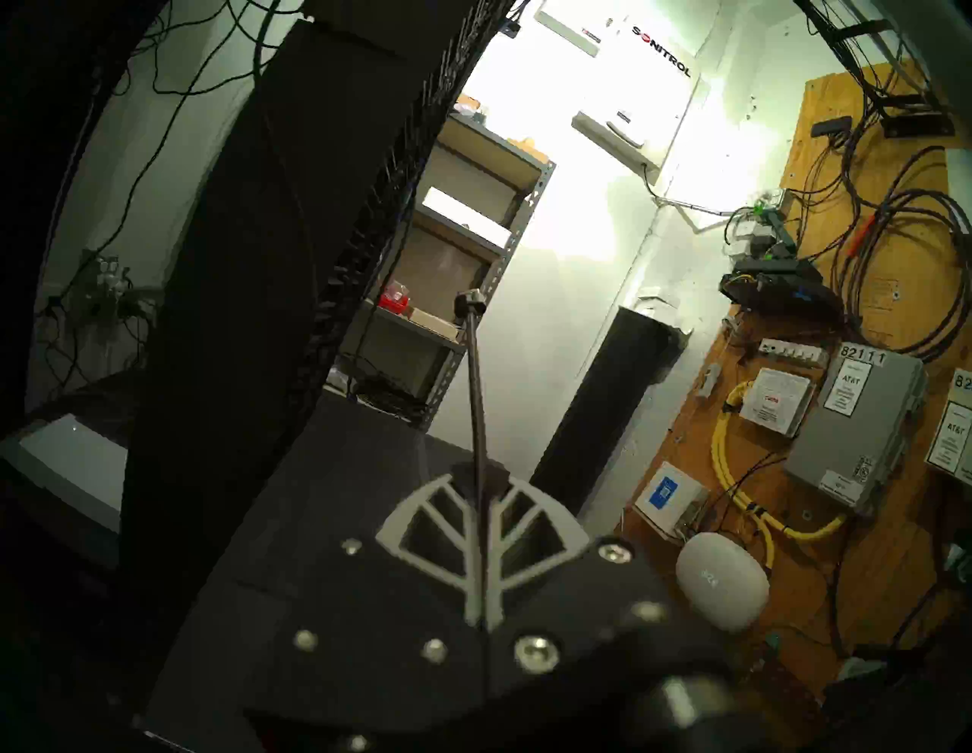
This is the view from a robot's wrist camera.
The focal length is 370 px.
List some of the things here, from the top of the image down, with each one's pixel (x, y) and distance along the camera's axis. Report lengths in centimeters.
- white Sonitrol box: [636, 109]; 152.7 cm
- metal shelving unit: [464, 138]; 132.4 cm
- black network device: [787, 287]; 89.2 cm
- red plastic object: [395, 298]; 132.2 cm
- small white box: [432, 323]; 134.2 cm
- white power strip: [804, 355]; 92.7 cm
- small white box: [778, 401]; 97.7 cm
- small white box: [672, 498]; 117.2 cm
- coiled yellow cable: [764, 521]; 92.2 cm
- white oval router: [728, 586]; 81.4 cm

